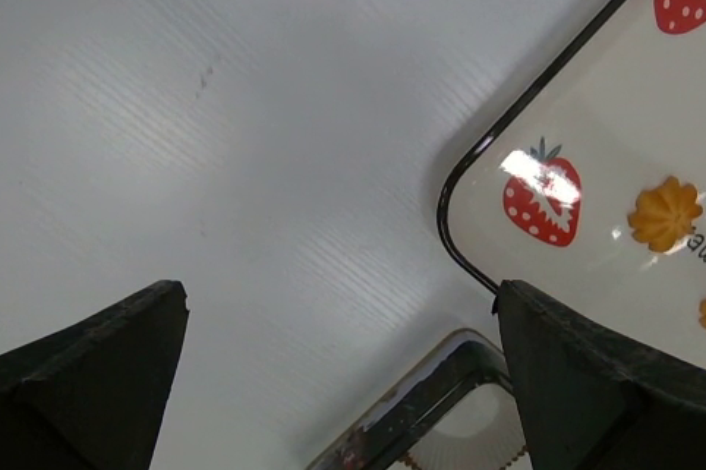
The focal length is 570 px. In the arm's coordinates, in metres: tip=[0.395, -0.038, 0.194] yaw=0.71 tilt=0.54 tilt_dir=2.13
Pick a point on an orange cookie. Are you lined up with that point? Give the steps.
Orange cookie: pixel (667, 213)
Spot straight below the gripper: (322, 147)
Gap right in the image ~ 0.205 m
Gap up in the image ~ -0.043 m
Image right, in the arm's axes = (cos(yaw), sin(yaw)) = (cos(0.71), sin(0.71)) = (0.758, 0.652)
Image up, in the arm's axes = (-sin(yaw), cos(yaw)) = (-0.652, 0.758)
Move = gap right * image right + gap up * image up = 0.205 * (0.758, 0.652) + (-0.043) * (-0.652, 0.758) = (0.183, 0.101) m
New position = tip + move = (0.395, -0.038) + (0.183, 0.101) = (0.578, 0.063) m
Length of the move = sqrt(0.183**2 + 0.101**2) = 0.209 m
Lined up (within 0.02 m)? 0.209 >= 0.02, so no
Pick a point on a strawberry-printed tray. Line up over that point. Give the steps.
Strawberry-printed tray: pixel (692, 82)
Spot straight below the gripper: (322, 147)
Gap right in the image ~ 0.205 m
Gap up in the image ~ 0.033 m
Image right, in the arm's axes = (cos(yaw), sin(yaw)) = (cos(0.71), sin(0.71)) = (0.758, 0.652)
Image up, in the arm's axes = (-sin(yaw), cos(yaw)) = (-0.652, 0.758)
Move = gap right * image right + gap up * image up = 0.205 * (0.758, 0.652) + 0.033 * (-0.652, 0.758) = (0.134, 0.159) m
New position = tip + move = (0.395, -0.038) + (0.134, 0.159) = (0.529, 0.121) m
Length of the move = sqrt(0.134**2 + 0.159**2) = 0.208 m
Lined up already (within 0.02 m)? 0.208 >= 0.02, so no
